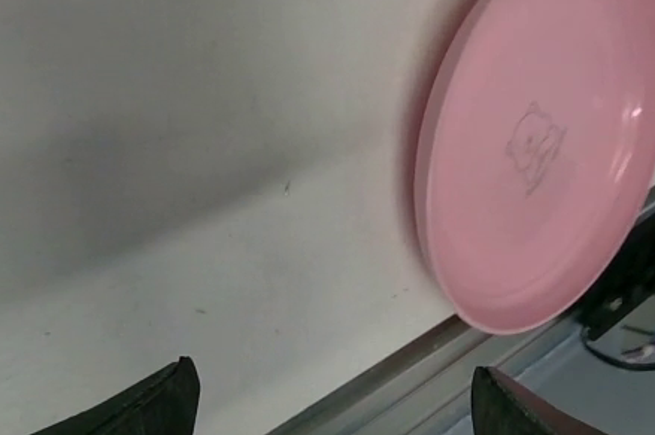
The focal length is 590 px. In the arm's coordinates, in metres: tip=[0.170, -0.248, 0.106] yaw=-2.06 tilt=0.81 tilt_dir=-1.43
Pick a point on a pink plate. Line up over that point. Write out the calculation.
Pink plate: at (552, 100)
Spot straight below the gripper: (177, 271)
Offset right in the image ≈ 0.209 m
Offset up in the image ≈ 0.049 m
Image right, in the arm's axes = (cos(yaw), sin(yaw)) = (cos(-2.06), sin(-2.06)) = (-0.470, -0.883)
Image up, in the arm's axes = (-sin(yaw), cos(yaw)) = (0.883, -0.470)
Move = offset right × image right + offset up × image up = 0.209 × (-0.470, -0.883) + 0.049 × (0.883, -0.470) = (-0.055, -0.208) m
Goal = tip + move = (0.170, -0.248) + (-0.055, -0.208) = (0.115, -0.456) m
Length of the move = √((-0.055)² + (-0.208)²) = 0.215 m
Lined up before the move (within 0.02 m)? 0.215 ≥ 0.02, so no
